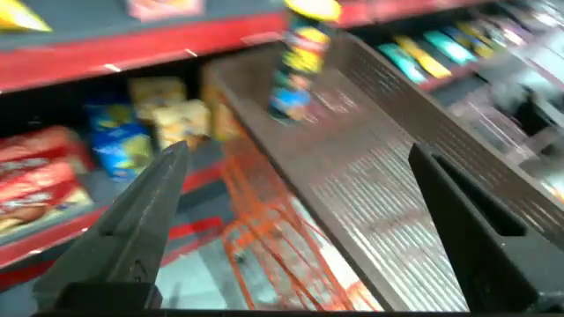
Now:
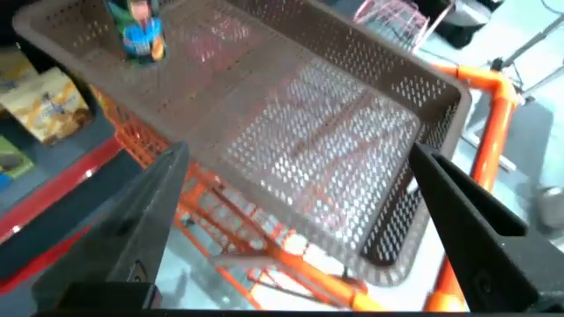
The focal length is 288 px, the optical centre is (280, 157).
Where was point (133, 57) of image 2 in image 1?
[272, 110]
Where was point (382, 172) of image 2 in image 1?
hidden
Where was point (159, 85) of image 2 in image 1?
[286, 136]
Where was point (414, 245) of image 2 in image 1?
out of view
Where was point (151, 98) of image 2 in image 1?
[277, 144]
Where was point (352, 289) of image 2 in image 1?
out of view
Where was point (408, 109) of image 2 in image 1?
hidden
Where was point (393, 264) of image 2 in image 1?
out of view
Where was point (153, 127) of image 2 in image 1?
[290, 175]
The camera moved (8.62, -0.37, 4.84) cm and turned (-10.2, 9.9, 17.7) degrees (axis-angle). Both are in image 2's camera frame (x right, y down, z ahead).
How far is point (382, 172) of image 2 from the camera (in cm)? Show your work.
In image 1: hidden, so can't triangulate
Estimated depth ≈ 44.8 cm
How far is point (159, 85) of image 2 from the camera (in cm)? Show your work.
In image 1: (286, 136)
Lens distortion: small
Corrected for the turn = (286, 136) rotated by (10.2, -9.9, -17.7) degrees = (221, 90)
Shift in x = 221 - 159 = 62 px
Pixels from centre = 221 - 280 = -59 px
Depth = (focal length × move right - pixels from centre × move ahead) / shift = (288 × 8.62 - (-59) × 4.84) / 62 = (2482.56 - (-285.56)) / 62 = 2768.12 / 62 = 44.6 cm
